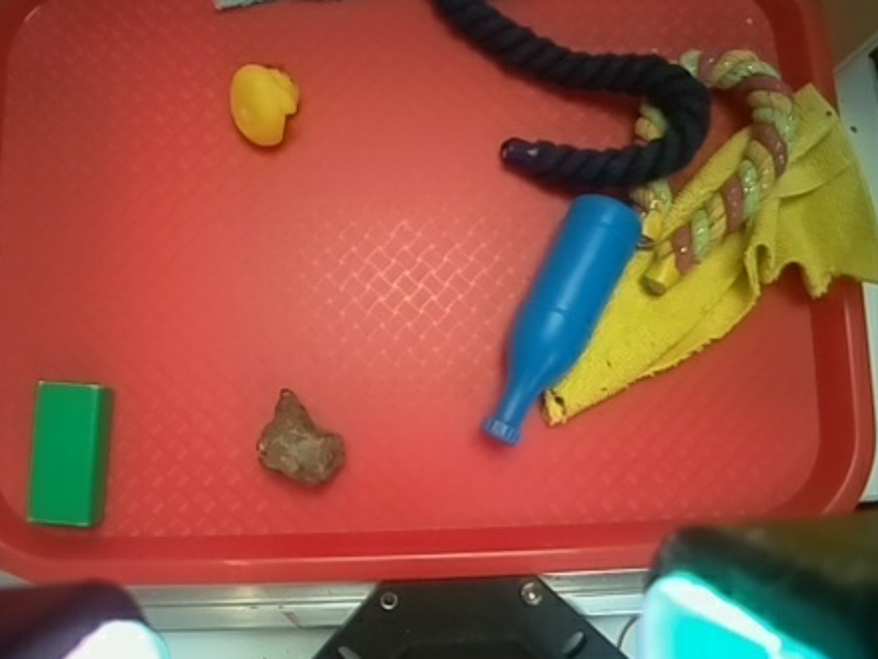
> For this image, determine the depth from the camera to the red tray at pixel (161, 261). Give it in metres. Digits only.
0.297
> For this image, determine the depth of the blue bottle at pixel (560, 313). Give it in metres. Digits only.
0.278
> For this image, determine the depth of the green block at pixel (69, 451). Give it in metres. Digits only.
0.277
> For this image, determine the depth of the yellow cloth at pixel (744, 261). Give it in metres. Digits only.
0.292
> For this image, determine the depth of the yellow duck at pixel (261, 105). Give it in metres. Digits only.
0.281
